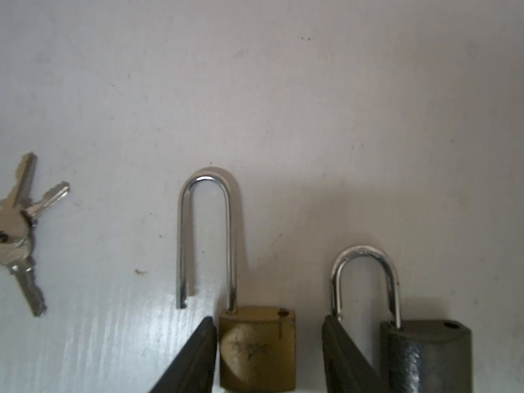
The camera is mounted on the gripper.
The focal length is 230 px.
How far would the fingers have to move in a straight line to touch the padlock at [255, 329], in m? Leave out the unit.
0.009

